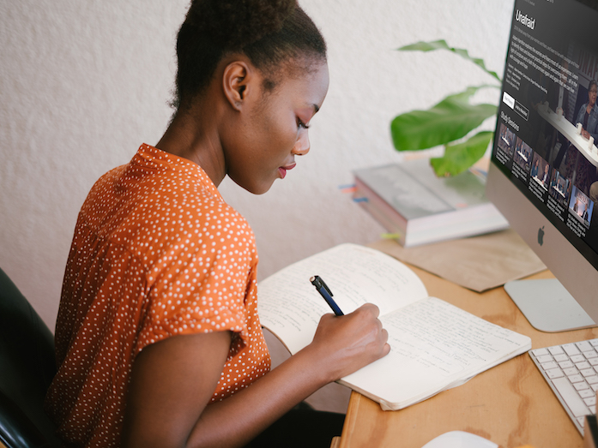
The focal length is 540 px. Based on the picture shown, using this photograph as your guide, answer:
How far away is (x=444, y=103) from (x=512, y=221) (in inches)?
12.7

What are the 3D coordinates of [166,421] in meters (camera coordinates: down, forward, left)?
(0.20, 0.56, 0.13)

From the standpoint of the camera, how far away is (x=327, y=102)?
153cm

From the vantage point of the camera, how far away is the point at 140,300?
22.8 inches

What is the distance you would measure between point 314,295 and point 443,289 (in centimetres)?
23

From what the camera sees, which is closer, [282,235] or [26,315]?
[26,315]

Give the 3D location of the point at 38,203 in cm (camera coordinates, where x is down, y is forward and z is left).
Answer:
(-6, 163, 77)

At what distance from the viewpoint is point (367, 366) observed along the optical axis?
713mm

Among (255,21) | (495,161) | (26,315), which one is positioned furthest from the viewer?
(495,161)

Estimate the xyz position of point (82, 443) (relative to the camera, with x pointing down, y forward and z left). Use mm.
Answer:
(290, 725, 285)

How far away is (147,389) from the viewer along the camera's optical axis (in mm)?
550

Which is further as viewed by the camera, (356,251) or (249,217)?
(249,217)

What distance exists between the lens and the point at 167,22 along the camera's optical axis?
1442 mm

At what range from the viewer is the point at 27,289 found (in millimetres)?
1751

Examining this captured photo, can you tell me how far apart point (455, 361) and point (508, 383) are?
7 cm

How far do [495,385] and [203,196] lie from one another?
434 mm

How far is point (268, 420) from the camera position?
64 centimetres

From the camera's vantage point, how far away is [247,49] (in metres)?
0.67

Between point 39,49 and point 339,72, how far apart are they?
798 millimetres

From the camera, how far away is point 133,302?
595 mm

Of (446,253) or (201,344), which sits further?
(446,253)

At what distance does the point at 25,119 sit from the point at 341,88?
0.88 metres

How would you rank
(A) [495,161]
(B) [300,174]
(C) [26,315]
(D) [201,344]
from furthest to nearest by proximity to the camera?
(B) [300,174]
(A) [495,161]
(C) [26,315]
(D) [201,344]
